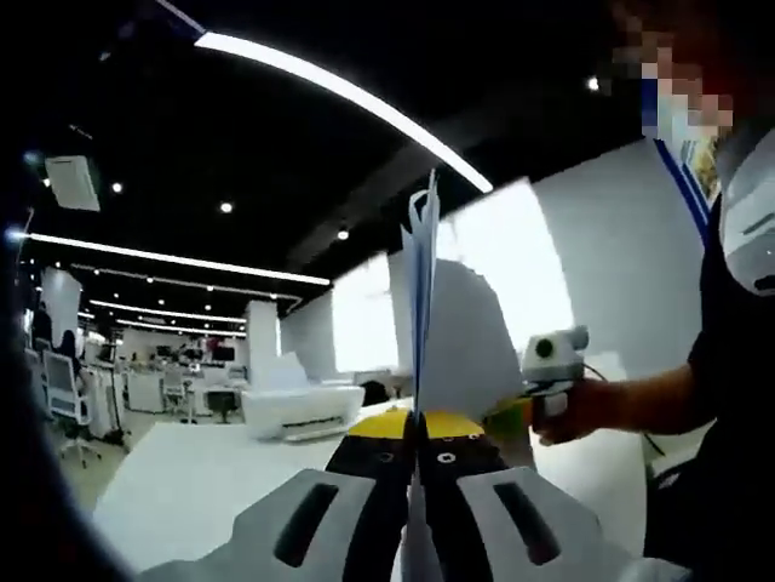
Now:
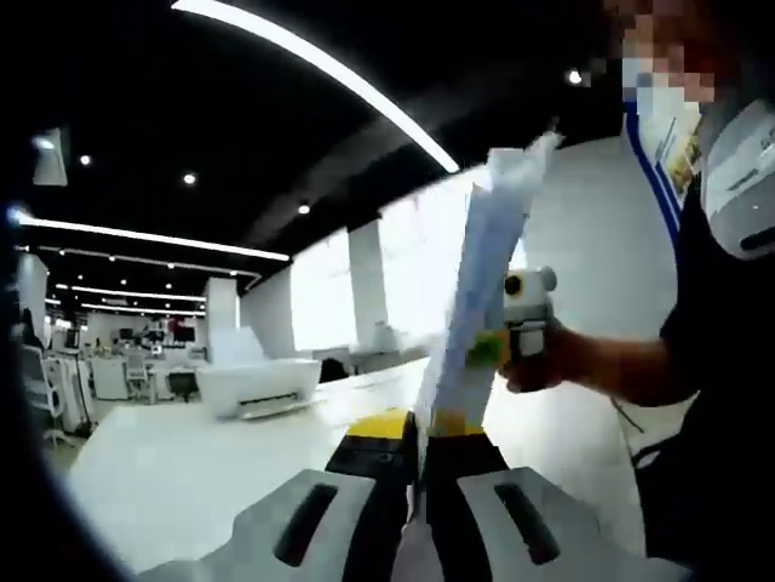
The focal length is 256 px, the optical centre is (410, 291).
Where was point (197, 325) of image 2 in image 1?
[237, 345]
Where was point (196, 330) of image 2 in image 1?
[236, 350]
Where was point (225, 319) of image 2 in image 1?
[266, 341]
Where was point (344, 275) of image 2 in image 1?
[385, 298]
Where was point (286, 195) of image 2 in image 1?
[324, 221]
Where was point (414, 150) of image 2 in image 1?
[447, 173]
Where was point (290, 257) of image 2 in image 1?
[330, 281]
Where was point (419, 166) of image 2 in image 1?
[453, 189]
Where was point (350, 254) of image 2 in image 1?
[390, 277]
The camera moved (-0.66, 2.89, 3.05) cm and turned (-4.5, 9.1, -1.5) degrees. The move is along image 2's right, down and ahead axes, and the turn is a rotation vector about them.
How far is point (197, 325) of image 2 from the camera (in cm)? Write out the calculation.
Match in image 1: (237, 345)
Lens distortion: too large to triangulate
Estimated depth ~ 442.7 cm
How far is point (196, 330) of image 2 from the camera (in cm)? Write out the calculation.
Match in image 1: (236, 350)
Lens distortion: too large to triangulate
Estimated depth ~ 436.2 cm
